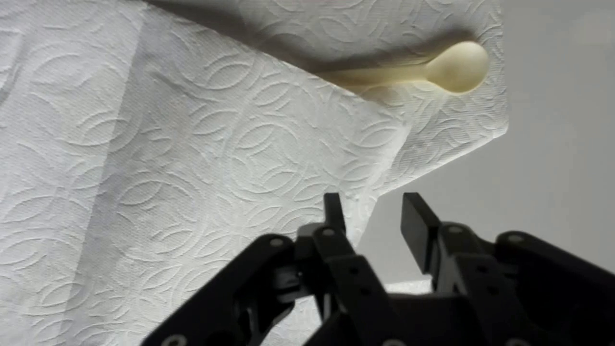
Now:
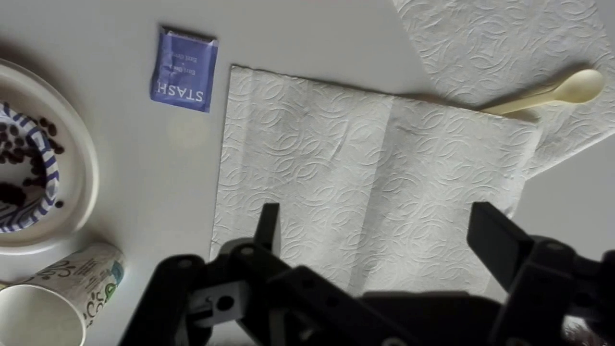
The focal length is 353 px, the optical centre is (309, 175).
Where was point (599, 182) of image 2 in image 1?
[458, 210]
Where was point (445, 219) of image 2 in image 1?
hidden
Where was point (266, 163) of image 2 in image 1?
out of view
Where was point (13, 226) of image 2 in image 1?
out of view
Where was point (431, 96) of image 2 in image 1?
[229, 23]
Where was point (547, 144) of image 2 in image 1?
[406, 148]
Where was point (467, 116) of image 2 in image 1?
[296, 80]
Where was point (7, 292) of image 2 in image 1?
out of view
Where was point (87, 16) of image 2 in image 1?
out of view
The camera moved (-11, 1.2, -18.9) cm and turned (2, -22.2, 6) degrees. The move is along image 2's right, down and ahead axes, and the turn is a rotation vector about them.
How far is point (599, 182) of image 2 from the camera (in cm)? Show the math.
Same point in image 1: (458, 210)
Lens distortion: small
With the camera's turn undone = (458, 210) rotated by (-2, 22.2, -6) degrees = (669, 206)
Disparity in x = 669 - 599 = 70 px
Pixels from centre = 669 - 309 = 360 px
Depth = (focal length * move right - pixels from centre * move ahead) / disparity = (353 * (-11) - 360 * (-18.9)) / 70 = (-3883 - (-6804)) / 70 = 2921 / 70 = 41.7 cm
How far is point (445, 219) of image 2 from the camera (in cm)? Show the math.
Same point in image 1: hidden, so can't triangulate
Estimated depth: about 43.1 cm
